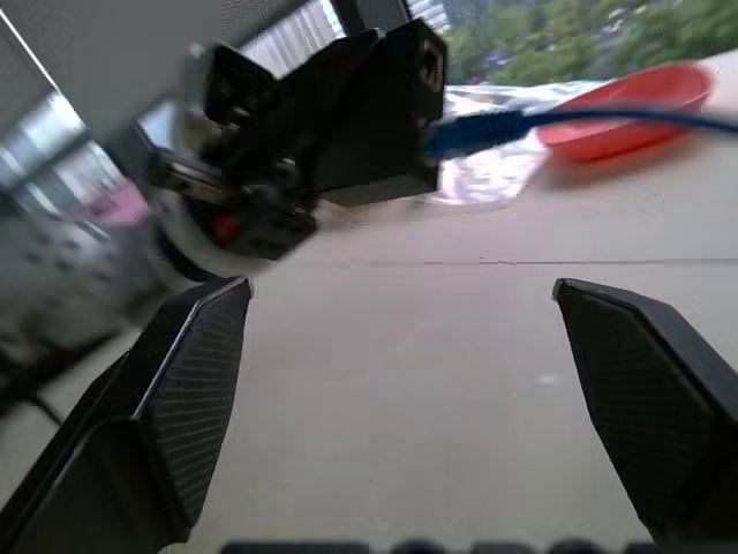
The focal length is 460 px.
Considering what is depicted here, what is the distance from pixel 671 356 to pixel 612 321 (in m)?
0.014

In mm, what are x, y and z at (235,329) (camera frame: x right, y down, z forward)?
(-25, 10, 89)

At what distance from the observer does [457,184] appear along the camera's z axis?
49.8 cm

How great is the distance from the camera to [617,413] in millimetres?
77

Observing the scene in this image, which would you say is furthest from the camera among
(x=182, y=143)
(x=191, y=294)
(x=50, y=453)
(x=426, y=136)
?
(x=182, y=143)

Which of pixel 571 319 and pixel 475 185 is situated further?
pixel 475 185

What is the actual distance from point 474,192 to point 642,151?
151 millimetres

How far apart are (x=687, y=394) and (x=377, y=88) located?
0.388ft

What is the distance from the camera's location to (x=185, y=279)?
20.0 centimetres

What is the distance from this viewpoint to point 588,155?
0.410 metres

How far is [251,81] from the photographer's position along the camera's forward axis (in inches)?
6.76

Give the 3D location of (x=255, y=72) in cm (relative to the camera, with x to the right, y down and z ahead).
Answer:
(-4.1, -7.8, 17.2)

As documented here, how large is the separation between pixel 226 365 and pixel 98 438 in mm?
28

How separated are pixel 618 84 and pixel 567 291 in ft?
1.554

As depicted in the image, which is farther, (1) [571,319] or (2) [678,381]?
(1) [571,319]

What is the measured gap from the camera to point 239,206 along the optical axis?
17.9cm

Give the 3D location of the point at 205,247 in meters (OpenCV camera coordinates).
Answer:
(-0.064, -0.012, 0.185)

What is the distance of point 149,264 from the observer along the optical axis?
200 millimetres

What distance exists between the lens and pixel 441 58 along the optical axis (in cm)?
14.4

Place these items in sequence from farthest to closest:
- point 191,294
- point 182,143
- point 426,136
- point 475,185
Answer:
point 475,185 > point 182,143 > point 426,136 > point 191,294

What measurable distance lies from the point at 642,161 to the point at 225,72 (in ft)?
1.173

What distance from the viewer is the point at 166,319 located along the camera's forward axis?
73 mm

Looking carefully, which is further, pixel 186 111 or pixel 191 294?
pixel 186 111
